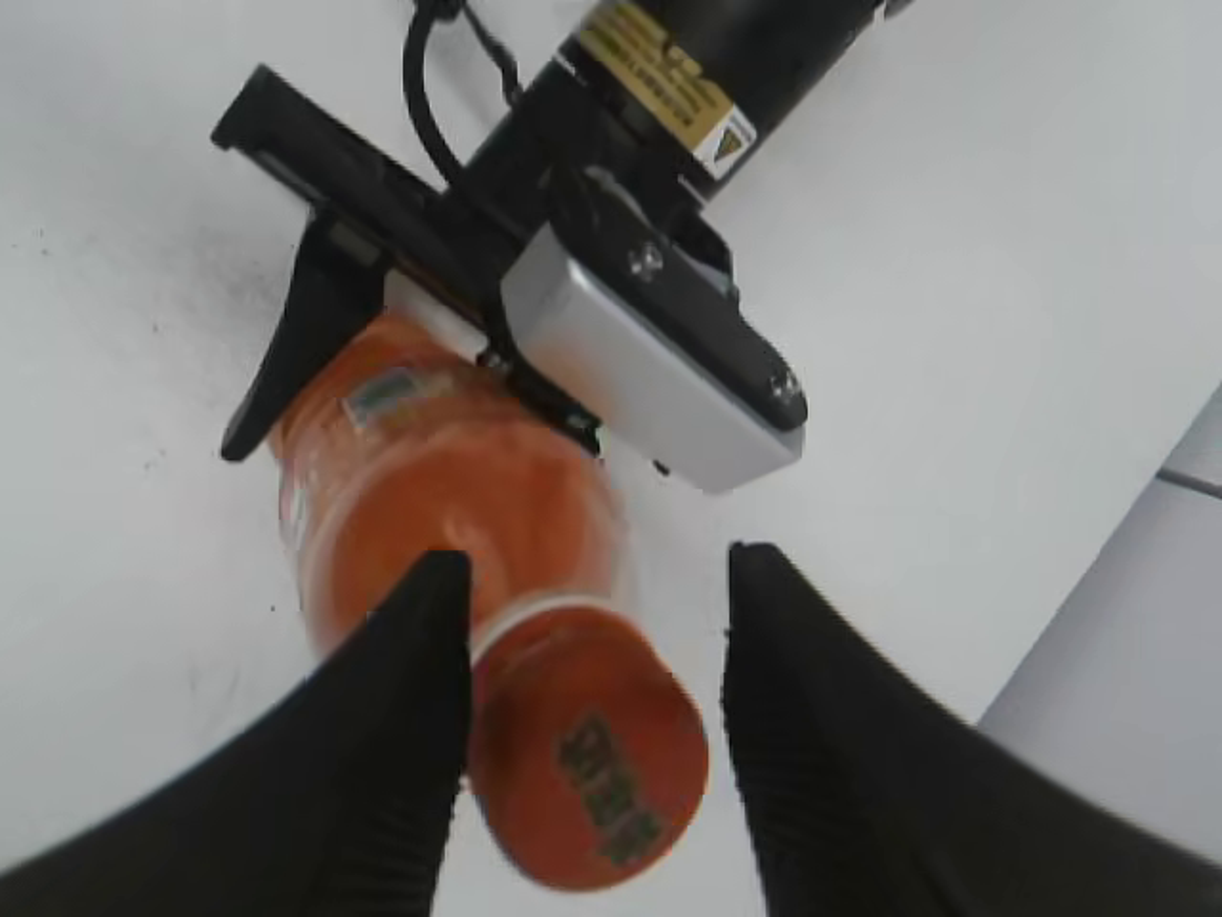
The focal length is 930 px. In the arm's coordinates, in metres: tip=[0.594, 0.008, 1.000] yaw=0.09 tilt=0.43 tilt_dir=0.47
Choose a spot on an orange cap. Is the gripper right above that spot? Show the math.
Orange cap: pixel (587, 740)
Where the gripper would land: (606, 621)
Offset right in the image ≈ -0.008 m
Offset up in the image ≈ -0.007 m
Image right, in the arm's axes = (cos(yaw), sin(yaw)) = (cos(0.09), sin(0.09)) = (0.996, 0.090)
Image up, in the arm's axes = (-sin(yaw), cos(yaw)) = (-0.090, 0.996)
Move = offset right × image right + offset up × image up = -0.008 × (0.996, 0.090) + (-0.007) × (-0.090, 0.996) = (-0.007, -0.008) m
Goal = tip + move = (0.594, 0.008) + (-0.007, -0.008) = (0.587, 0.000) m
Length of the move = √((-0.007)² + (-0.008)²) = 0.011 m
Lined up (within 0.02 m)? 0.011 < 0.02, so yes
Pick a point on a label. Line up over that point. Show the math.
Label: pixel (621, 37)
Where the gripper would land: (606, 621)
Offset right in the image ≈ 0.055 m
Offset up in the image ≈ 0.085 m
Image right, in the arm's axes = (cos(yaw), sin(yaw)) = (cos(0.09), sin(0.09)) = (0.996, 0.090)
Image up, in the arm's axes = (-sin(yaw), cos(yaw)) = (-0.090, 0.996)
Move = offset right × image right + offset up × image up = 0.055 × (0.996, 0.090) + 0.085 × (-0.090, 0.996) = (0.047, 0.090) m
Goal = tip + move = (0.594, 0.008) + (0.047, 0.090) = (0.641, 0.098) m
Length of the move = √(0.047² + 0.090²) = 0.102 m
Already lined up (within 0.02 m)? 0.102 ≥ 0.02, so no
